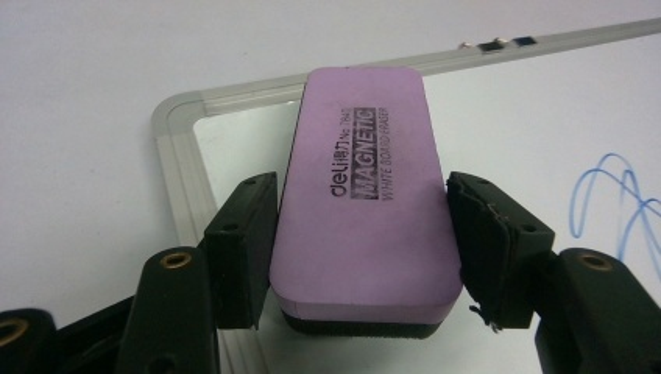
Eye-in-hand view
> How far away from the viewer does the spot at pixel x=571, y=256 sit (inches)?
3 inches.
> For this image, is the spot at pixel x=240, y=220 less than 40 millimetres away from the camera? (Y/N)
N.
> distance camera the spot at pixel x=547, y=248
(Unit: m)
0.07 metres.
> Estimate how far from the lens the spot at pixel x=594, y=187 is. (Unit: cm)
18 centimetres.
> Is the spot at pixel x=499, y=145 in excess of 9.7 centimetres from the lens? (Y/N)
Y.
